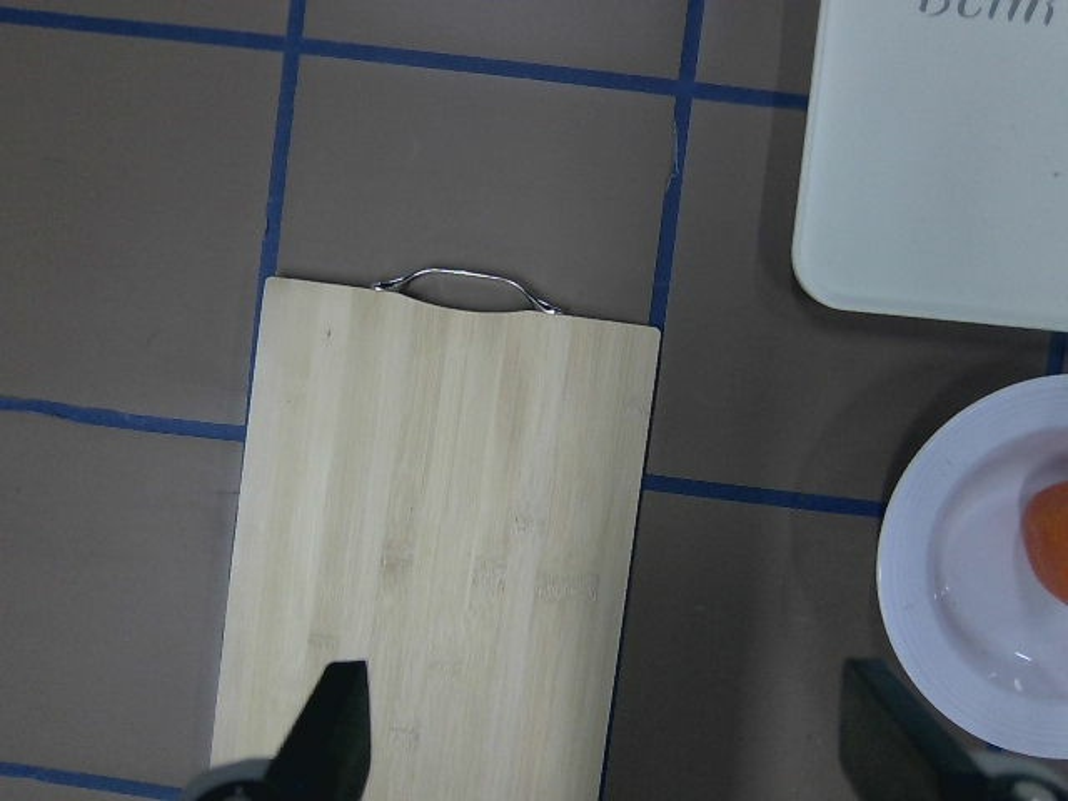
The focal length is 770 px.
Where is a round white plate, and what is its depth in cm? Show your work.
Pixel: (977, 633)
Edge pixels: (972, 406), (972, 733)
Size in the image = 733 - 406 = 327 px
Real size ≈ 19.1 cm
Distance from the camera = focal length * real size / size in the image = 770 * 19.1 / 327 = 45.0 cm
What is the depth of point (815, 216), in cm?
46.5
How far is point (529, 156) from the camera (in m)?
0.475
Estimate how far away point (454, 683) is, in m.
0.482
